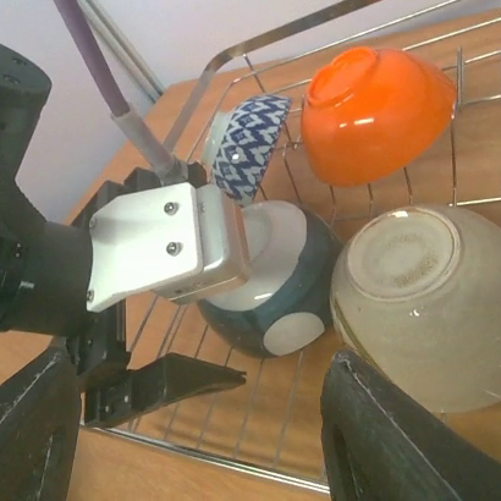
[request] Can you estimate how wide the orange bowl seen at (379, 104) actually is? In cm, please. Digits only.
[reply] 10.3
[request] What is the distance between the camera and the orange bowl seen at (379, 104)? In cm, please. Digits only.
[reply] 30.7
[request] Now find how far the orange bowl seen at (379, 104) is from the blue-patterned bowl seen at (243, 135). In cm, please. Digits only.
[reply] 11.1
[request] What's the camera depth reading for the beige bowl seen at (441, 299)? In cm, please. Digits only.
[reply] 21.8
